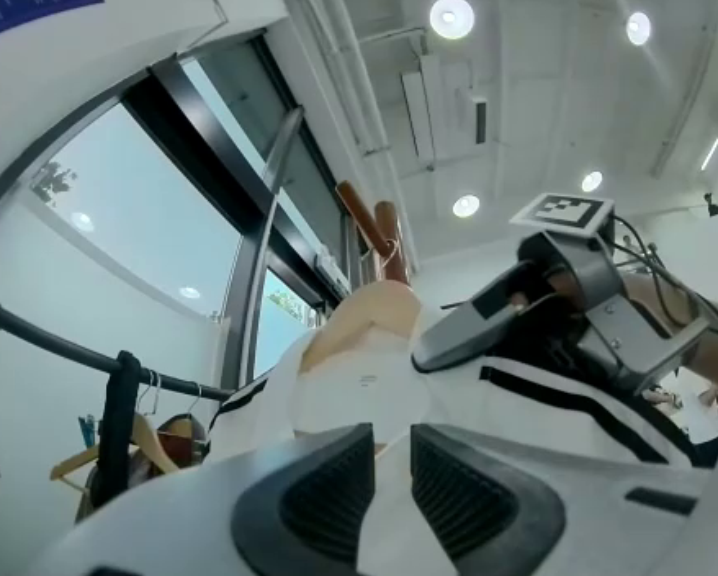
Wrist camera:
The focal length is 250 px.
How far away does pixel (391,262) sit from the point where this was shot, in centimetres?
That's 28.4 centimetres.
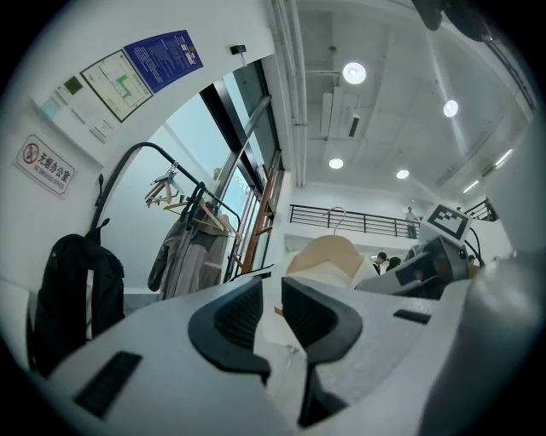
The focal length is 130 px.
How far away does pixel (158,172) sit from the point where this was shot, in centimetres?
That's 72.0 centimetres.
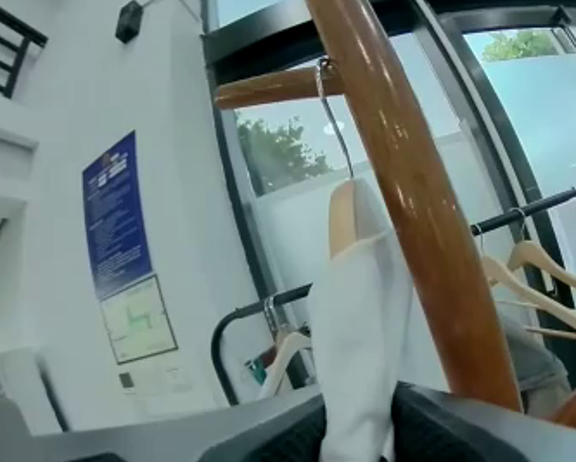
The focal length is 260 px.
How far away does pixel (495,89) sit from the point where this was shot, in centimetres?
That's 75.2 centimetres.
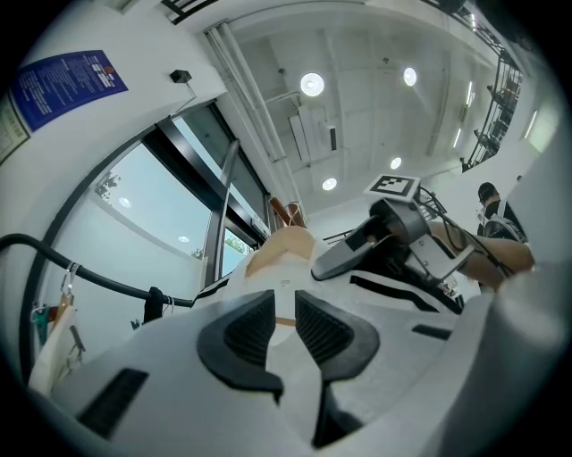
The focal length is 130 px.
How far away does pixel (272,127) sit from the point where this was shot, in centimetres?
That's 251.3 centimetres.
